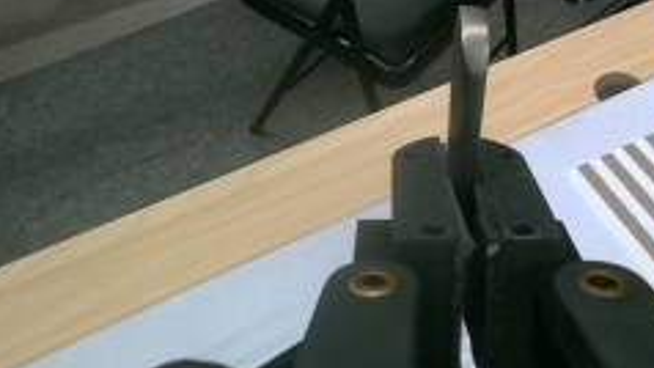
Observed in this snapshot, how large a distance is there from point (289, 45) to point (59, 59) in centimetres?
57.0

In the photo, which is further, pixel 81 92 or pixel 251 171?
pixel 81 92

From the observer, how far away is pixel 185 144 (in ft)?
4.440

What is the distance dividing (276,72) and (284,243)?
1042mm

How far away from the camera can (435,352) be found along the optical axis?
7.9 centimetres

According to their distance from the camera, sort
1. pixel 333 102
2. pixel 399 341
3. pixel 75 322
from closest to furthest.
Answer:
pixel 399 341 < pixel 75 322 < pixel 333 102

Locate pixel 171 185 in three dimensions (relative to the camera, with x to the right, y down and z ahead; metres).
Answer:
(-0.319, 0.001, 1.294)

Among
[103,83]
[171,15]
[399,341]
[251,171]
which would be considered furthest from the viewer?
[171,15]

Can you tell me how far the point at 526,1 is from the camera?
1540mm

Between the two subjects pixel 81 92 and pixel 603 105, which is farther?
pixel 81 92

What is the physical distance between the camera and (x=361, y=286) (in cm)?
7.2

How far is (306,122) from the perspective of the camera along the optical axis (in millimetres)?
1346

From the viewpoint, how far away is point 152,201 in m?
1.275

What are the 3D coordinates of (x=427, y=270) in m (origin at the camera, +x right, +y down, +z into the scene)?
(0.013, 0.011, 0.078)

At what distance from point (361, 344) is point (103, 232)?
464 millimetres

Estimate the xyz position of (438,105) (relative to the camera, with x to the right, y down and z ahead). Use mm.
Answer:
(101, -71, 527)

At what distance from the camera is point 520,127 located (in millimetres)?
505

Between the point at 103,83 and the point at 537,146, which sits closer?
the point at 537,146

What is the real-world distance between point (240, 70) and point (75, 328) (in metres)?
1.087

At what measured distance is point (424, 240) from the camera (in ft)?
0.253

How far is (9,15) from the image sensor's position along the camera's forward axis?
1656 mm

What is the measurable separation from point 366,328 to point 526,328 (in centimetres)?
2.7

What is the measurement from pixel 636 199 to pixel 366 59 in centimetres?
53.9
